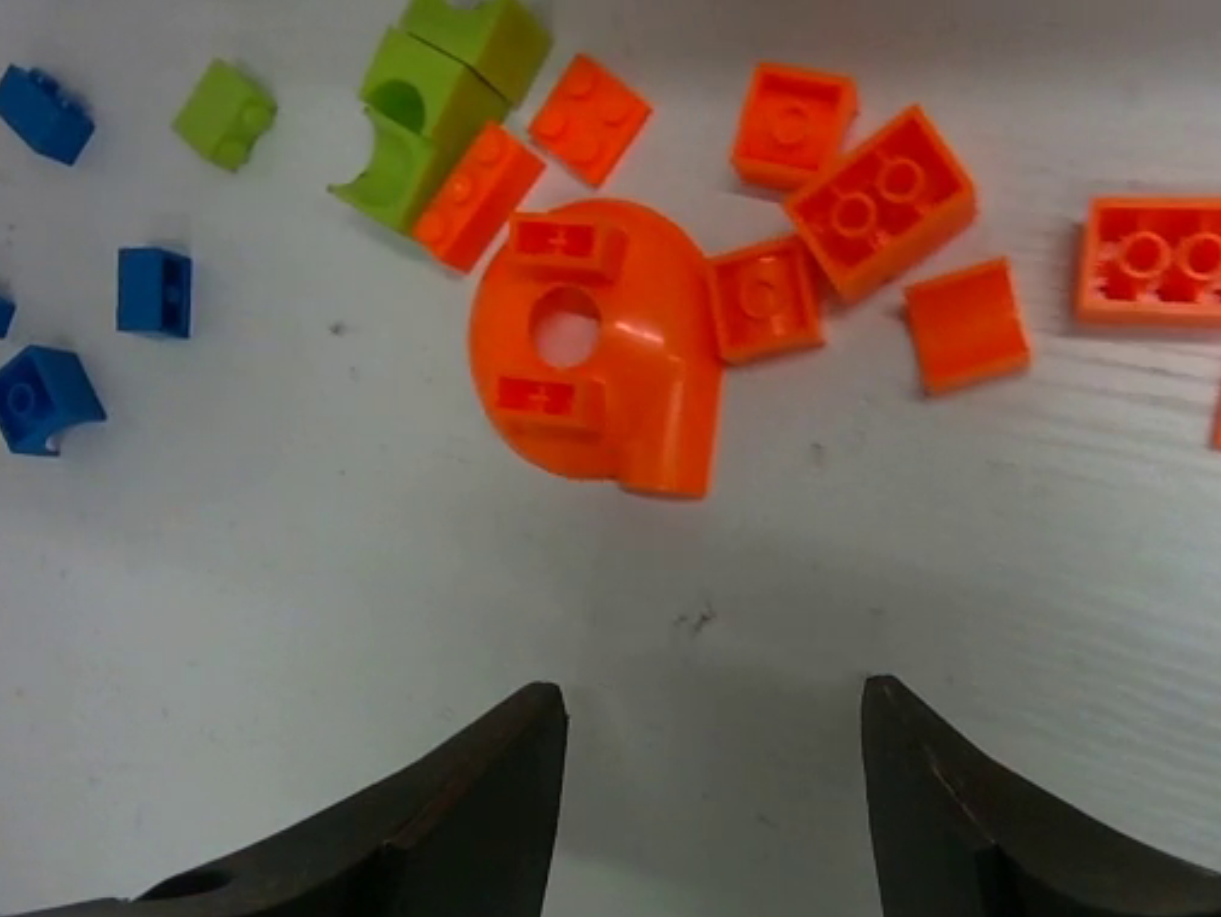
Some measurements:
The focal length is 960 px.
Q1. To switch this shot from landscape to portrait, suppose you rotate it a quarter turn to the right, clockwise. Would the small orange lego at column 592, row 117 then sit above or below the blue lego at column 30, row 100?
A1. Below

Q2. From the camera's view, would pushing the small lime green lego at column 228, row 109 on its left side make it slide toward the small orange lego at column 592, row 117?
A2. Yes

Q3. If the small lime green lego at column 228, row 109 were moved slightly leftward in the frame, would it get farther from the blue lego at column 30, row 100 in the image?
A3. No

